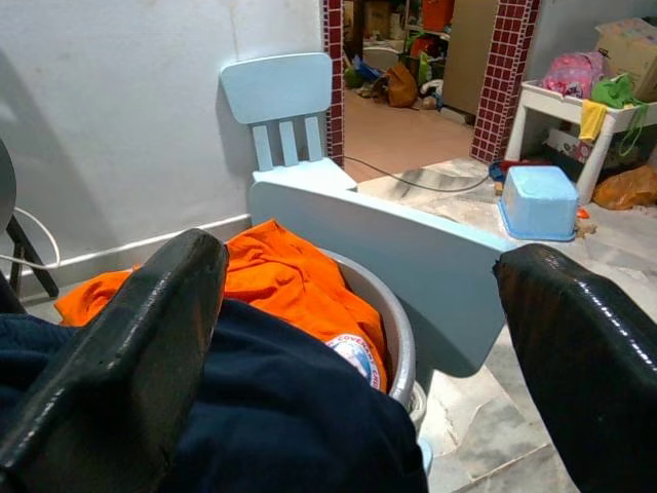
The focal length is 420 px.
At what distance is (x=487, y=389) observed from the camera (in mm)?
1026

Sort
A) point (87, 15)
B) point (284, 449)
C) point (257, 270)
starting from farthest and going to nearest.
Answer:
1. point (87, 15)
2. point (257, 270)
3. point (284, 449)

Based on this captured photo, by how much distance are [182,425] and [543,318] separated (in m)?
0.07

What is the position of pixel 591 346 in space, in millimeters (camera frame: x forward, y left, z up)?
(69, -44, -17)

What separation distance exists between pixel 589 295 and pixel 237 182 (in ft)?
4.84

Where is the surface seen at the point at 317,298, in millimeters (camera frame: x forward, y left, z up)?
(464, 13, -63)

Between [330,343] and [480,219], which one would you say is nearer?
[330,343]

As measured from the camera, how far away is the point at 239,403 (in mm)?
293

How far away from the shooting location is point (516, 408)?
0.98m

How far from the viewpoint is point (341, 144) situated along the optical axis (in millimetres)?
1572

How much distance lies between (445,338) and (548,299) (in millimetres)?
449

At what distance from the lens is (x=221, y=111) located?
52.96 inches

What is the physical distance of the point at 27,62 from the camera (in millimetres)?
1075

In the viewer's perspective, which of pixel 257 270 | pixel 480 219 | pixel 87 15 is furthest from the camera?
pixel 480 219

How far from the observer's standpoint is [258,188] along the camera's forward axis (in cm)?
59.0

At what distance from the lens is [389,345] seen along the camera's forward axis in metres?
0.43

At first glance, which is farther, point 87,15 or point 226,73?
point 226,73

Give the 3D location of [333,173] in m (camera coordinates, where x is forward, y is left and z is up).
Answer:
(1.390, -0.012, 0.234)

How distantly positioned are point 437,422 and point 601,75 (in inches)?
59.08

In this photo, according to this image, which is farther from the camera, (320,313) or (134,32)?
(134,32)

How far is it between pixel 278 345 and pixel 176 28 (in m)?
1.17

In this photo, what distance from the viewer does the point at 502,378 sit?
3.449 ft

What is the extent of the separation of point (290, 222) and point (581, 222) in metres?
1.48
